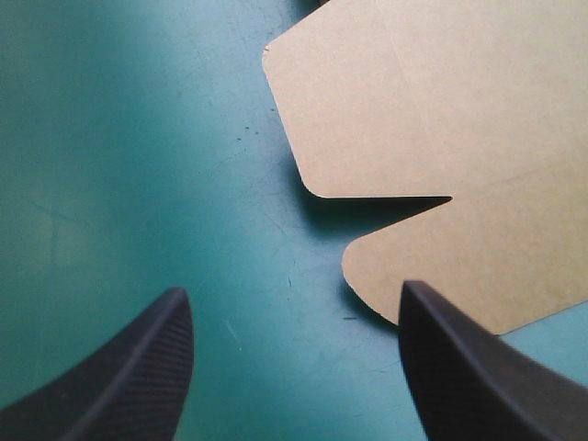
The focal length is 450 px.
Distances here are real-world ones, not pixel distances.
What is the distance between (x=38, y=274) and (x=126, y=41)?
24.0 centimetres

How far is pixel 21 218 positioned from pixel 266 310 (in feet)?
0.72

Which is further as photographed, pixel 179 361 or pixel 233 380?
pixel 233 380

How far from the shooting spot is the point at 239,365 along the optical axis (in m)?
0.32

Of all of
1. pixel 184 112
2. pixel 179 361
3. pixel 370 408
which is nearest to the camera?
pixel 179 361

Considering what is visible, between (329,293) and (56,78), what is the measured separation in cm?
33.4

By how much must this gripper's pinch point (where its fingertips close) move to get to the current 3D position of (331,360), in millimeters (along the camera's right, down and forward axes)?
(27, 81, 195)

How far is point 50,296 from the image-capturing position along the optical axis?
1.148 ft

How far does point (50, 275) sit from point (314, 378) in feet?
0.71

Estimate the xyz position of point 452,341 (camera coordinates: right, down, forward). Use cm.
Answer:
(3.1, 2.7, 8.6)

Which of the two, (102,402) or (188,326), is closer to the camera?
(102,402)

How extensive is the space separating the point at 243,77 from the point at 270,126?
6.2cm

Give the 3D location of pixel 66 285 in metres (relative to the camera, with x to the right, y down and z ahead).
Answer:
(-0.172, 0.067, 0.353)

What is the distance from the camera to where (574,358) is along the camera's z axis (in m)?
0.30

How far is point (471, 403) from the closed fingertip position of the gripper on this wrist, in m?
0.05

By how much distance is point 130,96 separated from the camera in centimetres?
42.7

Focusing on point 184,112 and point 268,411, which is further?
point 184,112

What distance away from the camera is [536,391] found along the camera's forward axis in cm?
6.9

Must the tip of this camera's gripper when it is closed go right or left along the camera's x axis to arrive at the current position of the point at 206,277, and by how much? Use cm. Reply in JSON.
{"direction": "left", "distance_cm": 6.6}

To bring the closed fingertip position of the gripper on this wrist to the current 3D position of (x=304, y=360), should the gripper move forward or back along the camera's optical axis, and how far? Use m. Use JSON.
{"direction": "forward", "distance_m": 0.196}

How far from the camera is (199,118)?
1.350ft

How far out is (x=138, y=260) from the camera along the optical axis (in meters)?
0.36

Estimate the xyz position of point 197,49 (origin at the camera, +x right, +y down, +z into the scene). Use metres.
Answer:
(-0.091, -0.146, 0.447)

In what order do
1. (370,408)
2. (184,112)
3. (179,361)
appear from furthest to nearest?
(184,112)
(370,408)
(179,361)

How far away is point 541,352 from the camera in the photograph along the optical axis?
30.7 cm

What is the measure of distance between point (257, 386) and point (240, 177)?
163mm

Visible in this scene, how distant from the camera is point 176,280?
348mm
